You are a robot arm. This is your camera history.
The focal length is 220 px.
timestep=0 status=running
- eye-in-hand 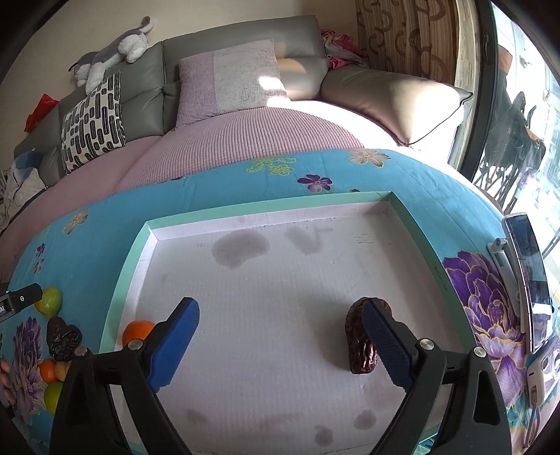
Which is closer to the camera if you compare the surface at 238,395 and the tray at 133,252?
surface at 238,395

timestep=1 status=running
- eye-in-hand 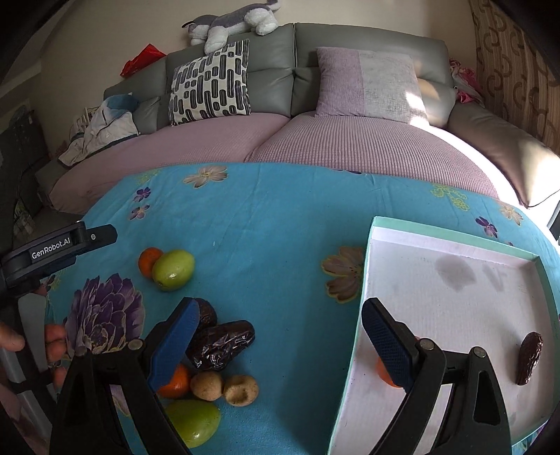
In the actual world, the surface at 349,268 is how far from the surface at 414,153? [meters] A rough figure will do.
0.36

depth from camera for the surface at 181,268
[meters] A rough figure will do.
0.20

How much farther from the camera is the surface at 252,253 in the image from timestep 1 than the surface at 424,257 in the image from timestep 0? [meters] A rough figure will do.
0.06

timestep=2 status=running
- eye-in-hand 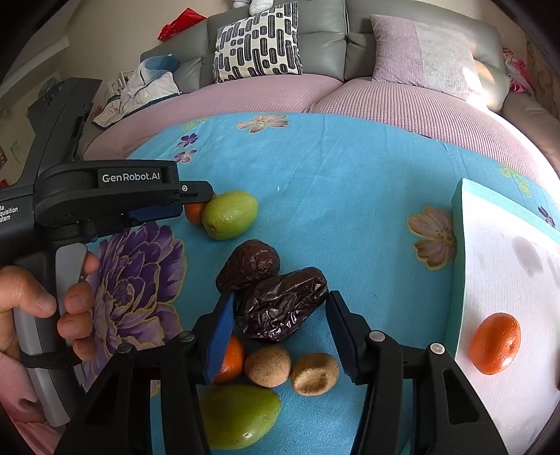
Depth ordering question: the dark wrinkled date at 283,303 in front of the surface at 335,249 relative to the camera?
yes

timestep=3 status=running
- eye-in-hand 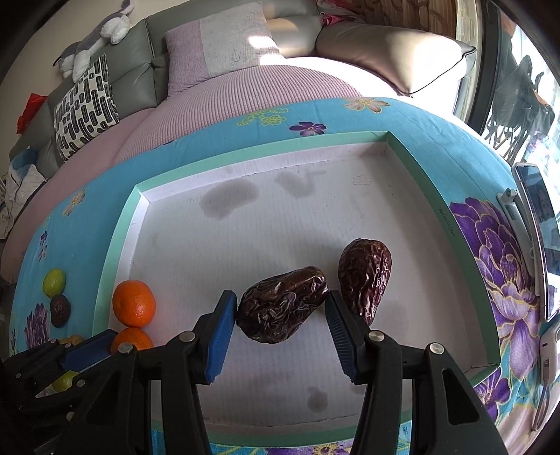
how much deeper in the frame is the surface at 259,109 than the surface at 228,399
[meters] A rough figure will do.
0.23

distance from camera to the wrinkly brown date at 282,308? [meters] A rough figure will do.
0.11

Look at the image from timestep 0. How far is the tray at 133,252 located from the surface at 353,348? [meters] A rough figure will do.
0.23

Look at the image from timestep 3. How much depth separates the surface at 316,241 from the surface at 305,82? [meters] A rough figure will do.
0.20

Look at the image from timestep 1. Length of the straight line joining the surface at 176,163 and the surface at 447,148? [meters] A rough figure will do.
0.72

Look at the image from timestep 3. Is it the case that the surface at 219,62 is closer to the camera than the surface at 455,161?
no

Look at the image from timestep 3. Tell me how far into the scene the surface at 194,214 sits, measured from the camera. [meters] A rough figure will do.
0.20

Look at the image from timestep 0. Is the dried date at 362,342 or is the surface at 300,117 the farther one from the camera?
surface at 300,117

